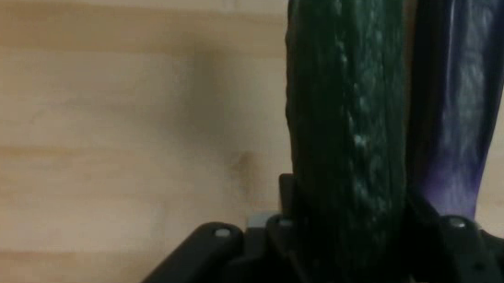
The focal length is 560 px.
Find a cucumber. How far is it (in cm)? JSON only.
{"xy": [346, 87], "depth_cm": 13.8}
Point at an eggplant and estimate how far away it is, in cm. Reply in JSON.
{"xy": [462, 67], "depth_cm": 25.2}
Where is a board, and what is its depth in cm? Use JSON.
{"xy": [97, 115], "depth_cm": 27.2}
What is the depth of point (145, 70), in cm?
27.8
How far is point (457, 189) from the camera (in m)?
0.245
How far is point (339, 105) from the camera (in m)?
0.138
